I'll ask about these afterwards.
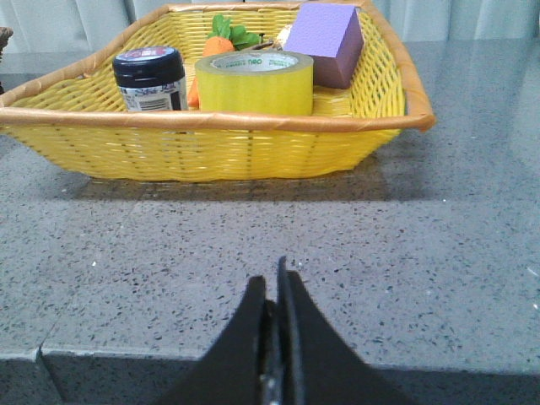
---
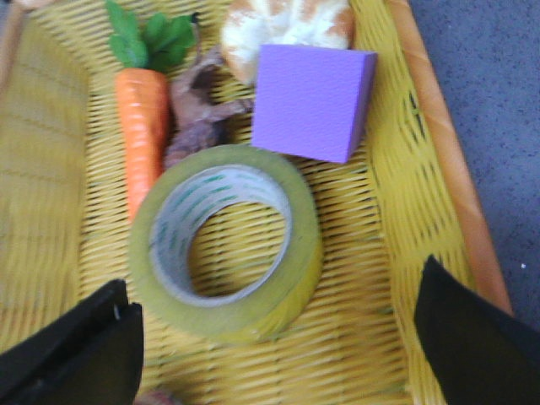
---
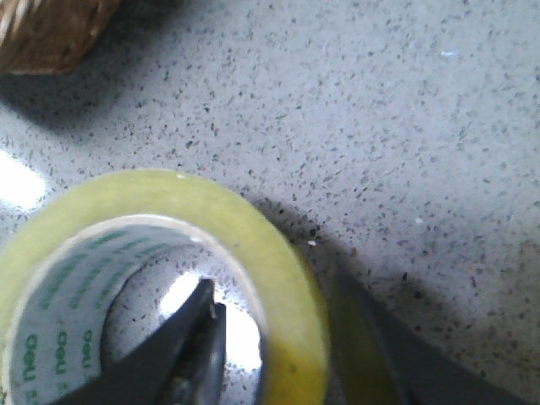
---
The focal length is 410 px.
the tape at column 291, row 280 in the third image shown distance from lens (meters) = 0.12
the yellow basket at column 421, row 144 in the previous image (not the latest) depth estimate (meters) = 0.22
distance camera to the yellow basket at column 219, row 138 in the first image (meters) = 0.26
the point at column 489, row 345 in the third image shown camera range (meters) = 0.14
